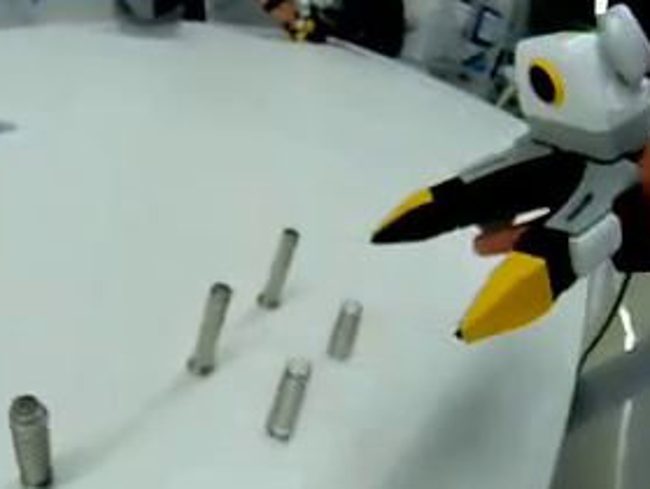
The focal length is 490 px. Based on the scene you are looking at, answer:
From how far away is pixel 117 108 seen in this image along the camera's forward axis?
0.569 metres

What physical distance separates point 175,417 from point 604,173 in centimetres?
26.0

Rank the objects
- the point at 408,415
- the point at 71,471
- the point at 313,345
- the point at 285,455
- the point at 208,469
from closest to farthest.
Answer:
the point at 71,471
the point at 208,469
the point at 285,455
the point at 408,415
the point at 313,345

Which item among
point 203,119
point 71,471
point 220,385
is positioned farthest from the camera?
point 203,119

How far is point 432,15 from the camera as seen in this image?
2.350 m

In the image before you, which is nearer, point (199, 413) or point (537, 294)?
point (537, 294)

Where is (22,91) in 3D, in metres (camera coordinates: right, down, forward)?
(-0.388, -0.216, 0.546)

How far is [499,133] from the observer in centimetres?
124.7

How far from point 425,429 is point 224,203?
0.864 feet

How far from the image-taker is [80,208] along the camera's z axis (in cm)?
36.1

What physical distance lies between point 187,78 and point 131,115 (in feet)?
0.783

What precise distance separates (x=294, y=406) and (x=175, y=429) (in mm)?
67

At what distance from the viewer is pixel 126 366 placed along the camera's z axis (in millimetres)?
250

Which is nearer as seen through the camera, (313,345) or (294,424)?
(294,424)

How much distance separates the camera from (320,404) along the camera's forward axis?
0.279 metres

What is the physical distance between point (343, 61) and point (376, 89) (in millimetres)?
287

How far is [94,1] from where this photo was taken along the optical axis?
213.0 cm

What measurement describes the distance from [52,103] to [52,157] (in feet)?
0.548

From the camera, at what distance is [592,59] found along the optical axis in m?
0.218

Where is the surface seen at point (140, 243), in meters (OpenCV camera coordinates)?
(-0.136, -0.002, 0.349)

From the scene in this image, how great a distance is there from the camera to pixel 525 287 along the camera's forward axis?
0.648ft

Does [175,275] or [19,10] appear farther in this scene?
[19,10]

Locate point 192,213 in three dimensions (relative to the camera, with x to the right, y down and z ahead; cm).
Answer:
(-11.1, -2.7, 40.7)
